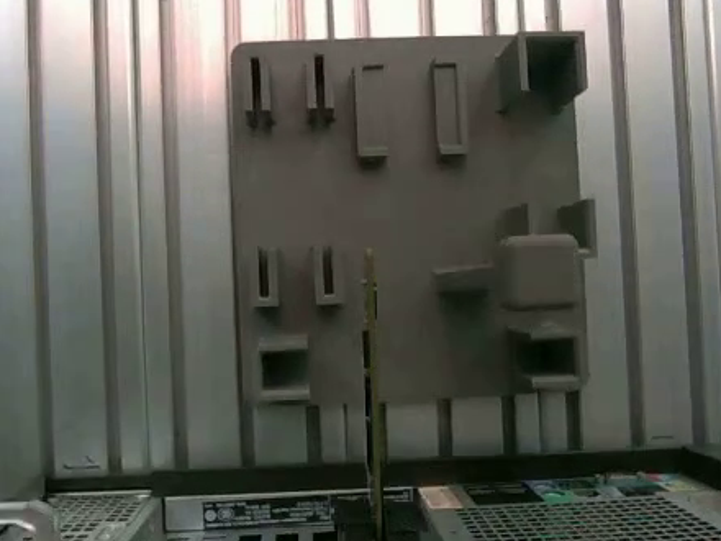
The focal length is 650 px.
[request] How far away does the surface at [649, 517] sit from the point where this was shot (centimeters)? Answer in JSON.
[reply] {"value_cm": 31.4}
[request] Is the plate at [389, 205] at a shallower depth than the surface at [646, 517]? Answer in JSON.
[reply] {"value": false}
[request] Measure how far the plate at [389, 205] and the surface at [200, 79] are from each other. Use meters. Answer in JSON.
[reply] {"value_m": 0.138}
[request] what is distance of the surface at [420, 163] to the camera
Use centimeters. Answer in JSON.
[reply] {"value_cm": 39.2}
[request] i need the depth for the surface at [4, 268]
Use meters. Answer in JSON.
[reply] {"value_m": 0.377}
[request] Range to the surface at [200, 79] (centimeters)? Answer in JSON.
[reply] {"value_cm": 39.2}
